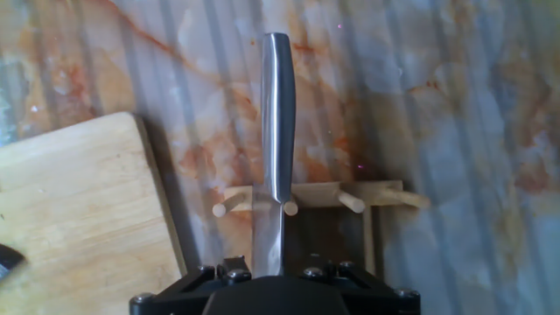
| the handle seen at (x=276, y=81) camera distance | 26.7 centimetres |
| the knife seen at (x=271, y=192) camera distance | 27.1 centimetres |
